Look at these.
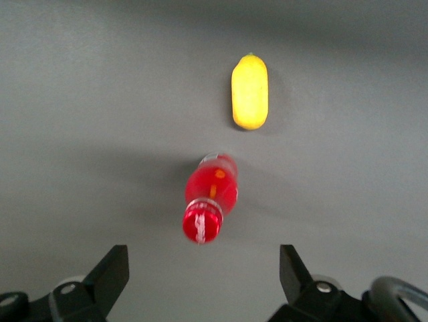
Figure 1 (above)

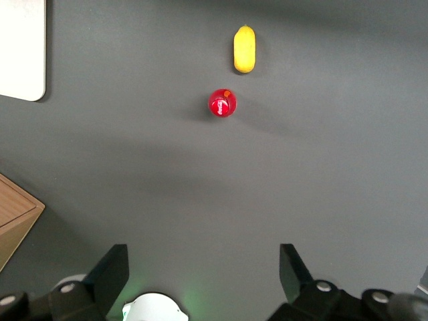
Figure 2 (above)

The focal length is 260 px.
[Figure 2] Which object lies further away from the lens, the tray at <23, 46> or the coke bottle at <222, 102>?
The tray
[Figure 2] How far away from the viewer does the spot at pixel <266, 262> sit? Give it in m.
0.678 meters
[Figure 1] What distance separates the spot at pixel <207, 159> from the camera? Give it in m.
0.299 meters
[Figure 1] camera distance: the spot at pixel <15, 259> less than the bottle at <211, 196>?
No
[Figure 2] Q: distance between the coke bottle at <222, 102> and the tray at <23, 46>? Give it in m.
0.468 meters
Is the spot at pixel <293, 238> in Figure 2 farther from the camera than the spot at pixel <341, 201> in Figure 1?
Yes
